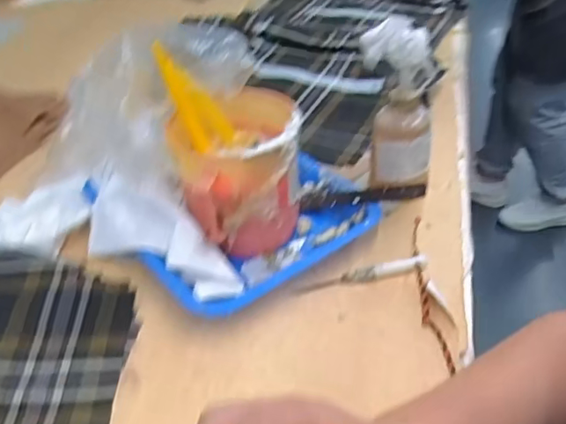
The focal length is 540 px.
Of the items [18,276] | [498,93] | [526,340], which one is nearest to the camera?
[526,340]

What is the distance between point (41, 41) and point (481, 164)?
126.2 centimetres

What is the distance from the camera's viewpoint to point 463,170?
628mm

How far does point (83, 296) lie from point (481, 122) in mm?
1426

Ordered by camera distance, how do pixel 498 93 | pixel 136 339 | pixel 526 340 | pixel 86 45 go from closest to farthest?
pixel 526 340, pixel 136 339, pixel 86 45, pixel 498 93

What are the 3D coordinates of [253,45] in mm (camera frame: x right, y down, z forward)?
(-49, -276, 917)

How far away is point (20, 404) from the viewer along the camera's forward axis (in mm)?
409

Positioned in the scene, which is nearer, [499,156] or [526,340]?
[526,340]

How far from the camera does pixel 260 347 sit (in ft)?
1.460

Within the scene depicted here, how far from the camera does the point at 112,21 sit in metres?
1.200

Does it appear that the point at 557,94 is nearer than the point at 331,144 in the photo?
No

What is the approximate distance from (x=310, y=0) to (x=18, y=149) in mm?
660

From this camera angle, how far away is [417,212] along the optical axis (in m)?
0.570

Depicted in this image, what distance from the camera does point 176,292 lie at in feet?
1.547

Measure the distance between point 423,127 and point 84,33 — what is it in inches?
36.68

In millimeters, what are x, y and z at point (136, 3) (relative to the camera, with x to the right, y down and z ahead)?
(-312, -444, 1191)

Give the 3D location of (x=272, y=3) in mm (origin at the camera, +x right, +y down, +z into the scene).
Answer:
(-21, -428, 1138)

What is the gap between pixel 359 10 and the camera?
105.2 cm

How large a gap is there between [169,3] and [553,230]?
1332 millimetres

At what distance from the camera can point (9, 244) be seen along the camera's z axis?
543 mm

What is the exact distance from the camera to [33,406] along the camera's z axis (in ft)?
1.342

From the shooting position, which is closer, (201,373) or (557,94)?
(201,373)

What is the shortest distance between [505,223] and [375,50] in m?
1.348
